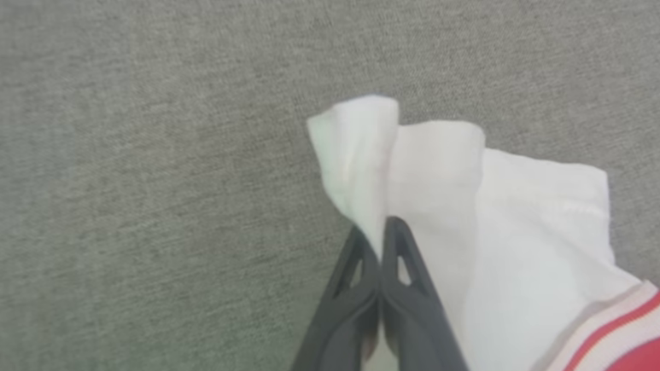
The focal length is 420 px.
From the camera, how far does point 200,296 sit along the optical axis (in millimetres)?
137

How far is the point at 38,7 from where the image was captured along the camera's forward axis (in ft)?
0.517

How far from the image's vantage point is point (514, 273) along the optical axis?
135mm

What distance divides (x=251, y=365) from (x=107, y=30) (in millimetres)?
122

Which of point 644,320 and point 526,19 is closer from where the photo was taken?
point 644,320

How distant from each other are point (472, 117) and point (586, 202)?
0.175ft

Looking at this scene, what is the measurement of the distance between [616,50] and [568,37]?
2.3cm

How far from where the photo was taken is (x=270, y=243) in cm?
14.1

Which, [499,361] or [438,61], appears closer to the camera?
[499,361]

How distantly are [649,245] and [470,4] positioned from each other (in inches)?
4.78

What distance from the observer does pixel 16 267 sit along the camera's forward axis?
137 mm

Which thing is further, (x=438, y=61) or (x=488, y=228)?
(x=438, y=61)

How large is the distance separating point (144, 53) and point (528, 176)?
0.141 metres

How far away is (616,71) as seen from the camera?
16.2 cm

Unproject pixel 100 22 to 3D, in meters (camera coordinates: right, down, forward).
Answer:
(-0.078, -0.056, 0.157)

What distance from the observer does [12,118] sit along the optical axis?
14.7 cm

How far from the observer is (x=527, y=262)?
136 millimetres

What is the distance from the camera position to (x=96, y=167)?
0.144m

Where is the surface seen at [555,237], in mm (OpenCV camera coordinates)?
(80, 18, 139)

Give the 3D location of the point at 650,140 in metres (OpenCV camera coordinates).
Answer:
(0.133, -0.020, 0.156)

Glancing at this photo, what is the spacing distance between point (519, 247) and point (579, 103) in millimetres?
69
